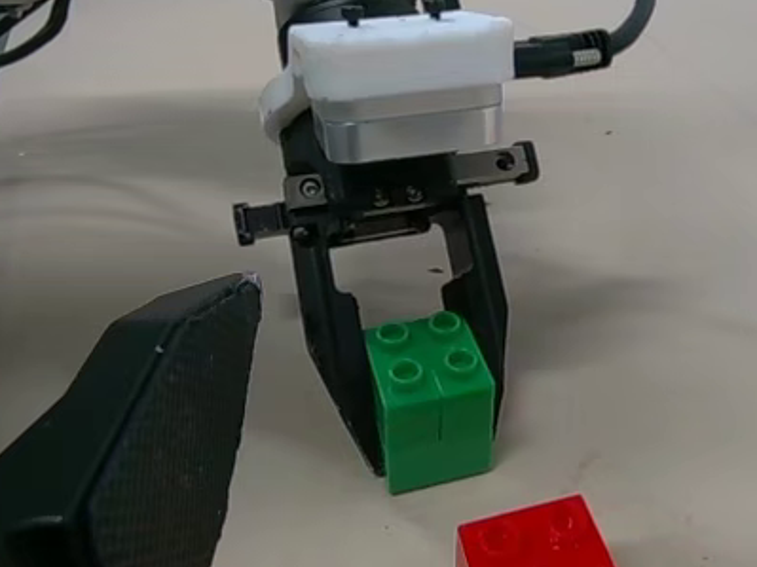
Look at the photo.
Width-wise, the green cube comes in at 2.9 cm.
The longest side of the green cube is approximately 4.6 cm.
